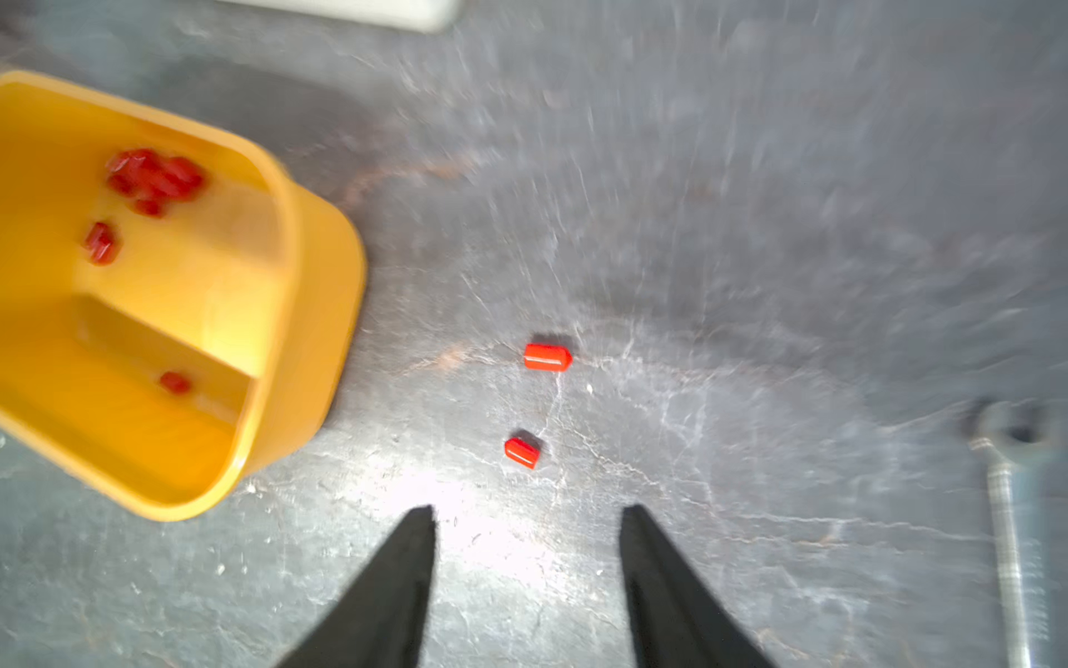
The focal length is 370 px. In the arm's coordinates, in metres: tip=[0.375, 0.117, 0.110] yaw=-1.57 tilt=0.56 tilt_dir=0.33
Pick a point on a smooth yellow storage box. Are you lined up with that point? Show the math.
Smooth yellow storage box: at (228, 293)
Spot straight below the gripper: (567, 442)
Error right in the image ≈ -0.218 m
Error up in the image ≈ 0.076 m
Image right, in the arm's axes = (cos(yaw), sin(yaw)) = (cos(-1.57), sin(-1.57)) = (0.001, -1.000)
Image up, in the arm's axes = (-sin(yaw), cos(yaw)) = (1.000, 0.001)
Move = error right × image right + error up × image up = -0.218 × (0.001, -1.000) + 0.076 × (1.000, 0.001) = (0.076, 0.218) m
Target = tip + move = (0.375, 0.117) + (0.076, 0.218) = (0.451, 0.335) m
Distance to move = √(0.076² + 0.218²) = 0.231 m
Lined up (within 0.02 m)? 0.231 ≥ 0.02, so no
